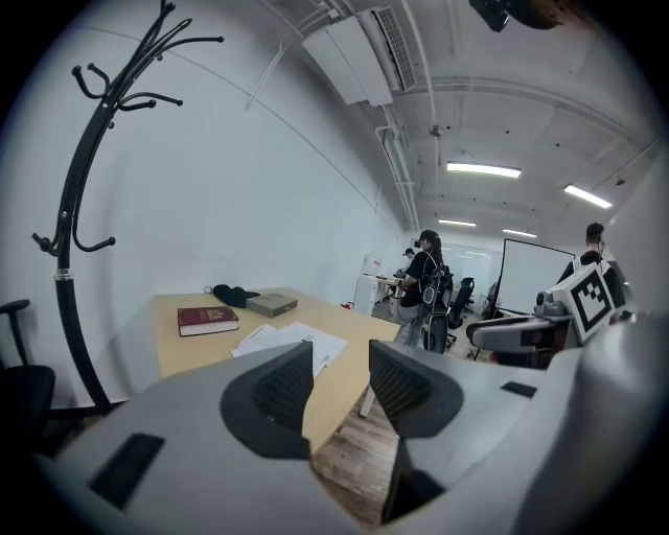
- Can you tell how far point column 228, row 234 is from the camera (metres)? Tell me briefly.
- Along the camera's viewing axis, point column 228, row 234 is 0.884 metres out.
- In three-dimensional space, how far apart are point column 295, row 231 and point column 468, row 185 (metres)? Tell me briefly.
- Straight-line distance, point column 295, row 231 to point column 468, row 185: 4.896 metres.
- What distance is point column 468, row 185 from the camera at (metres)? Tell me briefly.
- Point column 468, row 185 sits 3.403 metres from the camera.
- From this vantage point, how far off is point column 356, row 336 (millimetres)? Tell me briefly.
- From where the picture was taken, point column 356, row 336 is about 674 millimetres away.
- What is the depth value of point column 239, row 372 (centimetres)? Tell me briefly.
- In this image, the depth of point column 239, row 372 is roughly 6.2 centimetres.
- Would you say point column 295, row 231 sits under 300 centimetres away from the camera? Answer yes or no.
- yes
